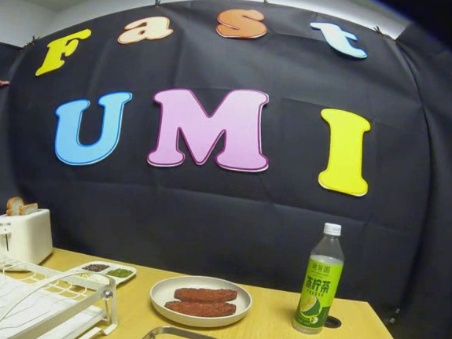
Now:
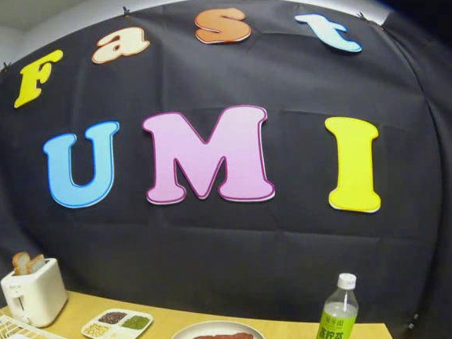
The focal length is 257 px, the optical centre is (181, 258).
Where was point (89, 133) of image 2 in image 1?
[102, 100]
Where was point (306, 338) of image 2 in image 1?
[291, 303]
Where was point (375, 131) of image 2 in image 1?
[367, 125]
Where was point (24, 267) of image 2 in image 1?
[17, 210]
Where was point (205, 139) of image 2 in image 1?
[209, 114]
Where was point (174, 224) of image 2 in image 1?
[169, 187]
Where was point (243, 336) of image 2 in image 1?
[227, 291]
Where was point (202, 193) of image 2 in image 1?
[200, 159]
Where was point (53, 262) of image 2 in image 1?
[45, 211]
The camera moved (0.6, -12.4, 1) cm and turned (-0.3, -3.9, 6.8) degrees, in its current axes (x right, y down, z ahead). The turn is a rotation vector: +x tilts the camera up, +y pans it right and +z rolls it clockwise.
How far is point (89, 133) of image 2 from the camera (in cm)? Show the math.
Same point in image 1: (102, 100)
Lens distortion: too large to triangulate
Depth by eye ≈ 66.8 cm
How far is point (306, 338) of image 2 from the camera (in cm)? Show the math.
Same point in image 1: (291, 303)
Lens distortion: too large to triangulate
Depth by eye ≈ 48.0 cm
